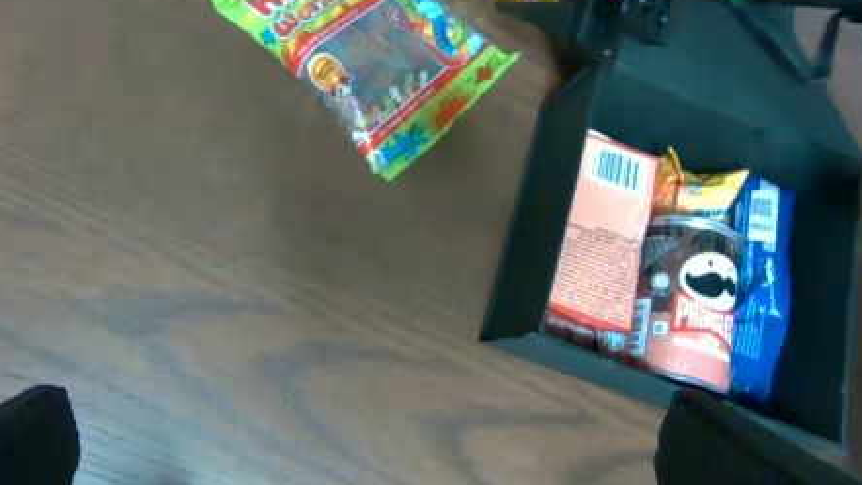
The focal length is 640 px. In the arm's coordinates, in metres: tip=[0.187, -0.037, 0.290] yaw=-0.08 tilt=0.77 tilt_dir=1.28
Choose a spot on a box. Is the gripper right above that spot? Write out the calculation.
Box: at (698, 96)
Going straight down, the gripper lands at: (255, 396)
Offset right in the picture ≈ 0.273 m
Offset up in the picture ≈ 0.190 m
Picture right, in the arm's axes = (cos(yaw), sin(yaw)) = (cos(-0.08), sin(-0.08)) = (0.997, -0.080)
Picture up, in the arm's axes = (-sin(yaw), cos(yaw)) = (0.080, 0.997)
Move = offset right × picture right + offset up × picture up = 0.273 × (0.997, -0.080) + 0.190 × (0.080, 0.997) = (0.287, 0.168) m
Goal = tip + move = (0.187, -0.037) + (0.287, 0.168) = (0.474, 0.131) m
Distance to move = √(0.287² + 0.168²) = 0.333 m
Lined up (within 0.02 m)? 0.333 ≥ 0.02, so no
